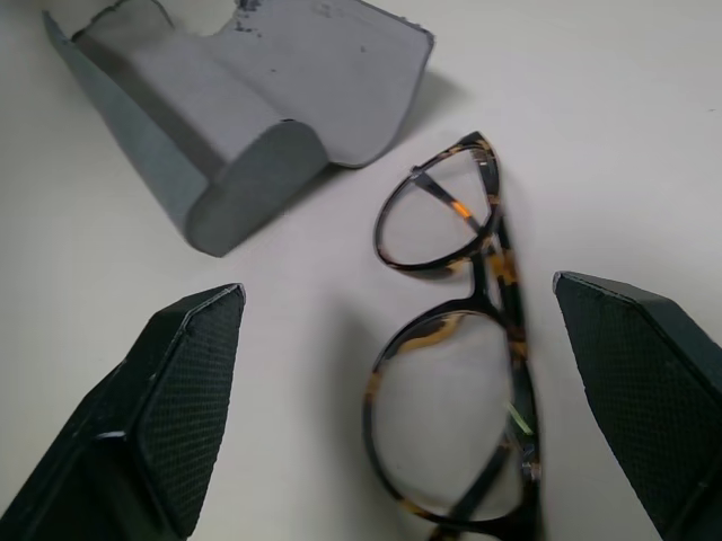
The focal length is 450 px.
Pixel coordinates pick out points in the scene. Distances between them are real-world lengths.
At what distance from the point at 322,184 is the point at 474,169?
2.40 inches

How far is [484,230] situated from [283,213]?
0.08 meters

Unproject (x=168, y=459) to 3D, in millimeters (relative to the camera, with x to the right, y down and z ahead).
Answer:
(-27, 27, 62)

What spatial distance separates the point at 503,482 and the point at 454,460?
1.3 cm

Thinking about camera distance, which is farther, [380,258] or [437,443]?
[380,258]

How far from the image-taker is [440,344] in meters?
0.14

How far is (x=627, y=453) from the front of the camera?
0.07 meters

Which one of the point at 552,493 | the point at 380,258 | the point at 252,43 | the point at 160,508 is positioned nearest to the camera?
the point at 160,508

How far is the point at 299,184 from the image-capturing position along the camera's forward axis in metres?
0.17

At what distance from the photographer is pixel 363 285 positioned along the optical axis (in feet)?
0.51

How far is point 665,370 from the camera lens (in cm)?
6.5

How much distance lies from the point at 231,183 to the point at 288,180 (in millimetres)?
23

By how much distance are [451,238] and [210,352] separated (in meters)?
0.10

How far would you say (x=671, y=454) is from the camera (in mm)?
64

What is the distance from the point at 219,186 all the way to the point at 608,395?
12.7cm

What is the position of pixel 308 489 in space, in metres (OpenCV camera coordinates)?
(-0.013, 0.058, 0.118)

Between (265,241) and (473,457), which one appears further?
(265,241)

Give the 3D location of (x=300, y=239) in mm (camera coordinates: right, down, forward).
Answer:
(-22, -11, 170)

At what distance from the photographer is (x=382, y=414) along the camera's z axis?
129mm

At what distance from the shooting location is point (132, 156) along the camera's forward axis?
0.17 m

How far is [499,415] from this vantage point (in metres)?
0.12

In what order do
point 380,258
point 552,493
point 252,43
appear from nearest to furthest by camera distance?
point 552,493
point 380,258
point 252,43

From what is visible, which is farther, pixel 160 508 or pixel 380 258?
pixel 380 258
